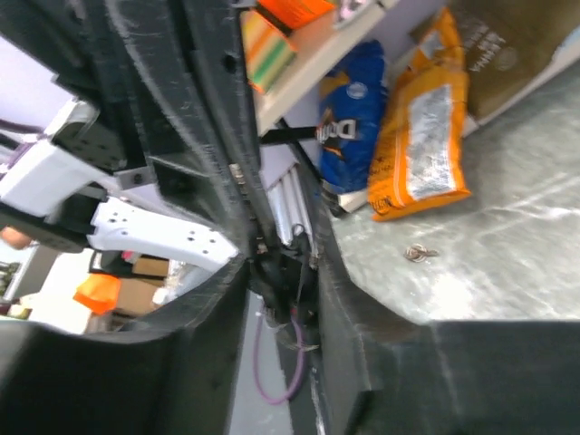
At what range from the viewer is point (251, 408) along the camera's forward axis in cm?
57.0

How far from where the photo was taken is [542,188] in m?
0.388

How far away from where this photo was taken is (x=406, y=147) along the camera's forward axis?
0.484m

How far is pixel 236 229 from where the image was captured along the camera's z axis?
0.442ft

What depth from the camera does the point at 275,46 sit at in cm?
46.6

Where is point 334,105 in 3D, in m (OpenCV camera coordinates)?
(0.065, -0.186, 0.601)

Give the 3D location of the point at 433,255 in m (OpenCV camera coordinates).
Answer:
(0.175, 0.050, 0.453)

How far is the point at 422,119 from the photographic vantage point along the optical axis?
18.44 inches

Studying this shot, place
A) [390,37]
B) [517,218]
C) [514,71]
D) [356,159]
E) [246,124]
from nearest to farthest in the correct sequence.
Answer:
[246,124]
[517,218]
[514,71]
[356,159]
[390,37]

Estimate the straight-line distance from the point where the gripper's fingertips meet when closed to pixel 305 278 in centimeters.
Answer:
1.3

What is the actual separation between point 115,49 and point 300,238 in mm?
531

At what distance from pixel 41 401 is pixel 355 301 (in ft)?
0.238

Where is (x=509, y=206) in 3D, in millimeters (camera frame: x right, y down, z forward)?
(245, -11, 406)

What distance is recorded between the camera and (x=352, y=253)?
0.562 meters

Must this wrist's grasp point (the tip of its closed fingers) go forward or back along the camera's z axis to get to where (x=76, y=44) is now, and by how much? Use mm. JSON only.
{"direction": "forward", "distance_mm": 55}

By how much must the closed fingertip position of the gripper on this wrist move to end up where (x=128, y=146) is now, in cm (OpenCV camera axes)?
(-8.2, -5.4, 3.4)

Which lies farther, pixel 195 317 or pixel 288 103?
pixel 288 103

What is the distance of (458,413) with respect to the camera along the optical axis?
2.9 centimetres

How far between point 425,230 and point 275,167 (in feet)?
1.394

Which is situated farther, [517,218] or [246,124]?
[517,218]

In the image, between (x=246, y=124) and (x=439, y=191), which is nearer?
(x=246, y=124)

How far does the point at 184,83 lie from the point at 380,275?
1.372ft

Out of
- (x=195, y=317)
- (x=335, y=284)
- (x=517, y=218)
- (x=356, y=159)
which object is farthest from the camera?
(x=356, y=159)

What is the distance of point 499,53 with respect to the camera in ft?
1.439

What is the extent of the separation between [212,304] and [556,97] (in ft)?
1.626

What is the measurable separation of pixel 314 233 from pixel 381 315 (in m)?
0.570

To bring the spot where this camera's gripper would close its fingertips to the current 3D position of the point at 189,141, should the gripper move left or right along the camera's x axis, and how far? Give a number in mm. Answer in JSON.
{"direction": "left", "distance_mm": 37}
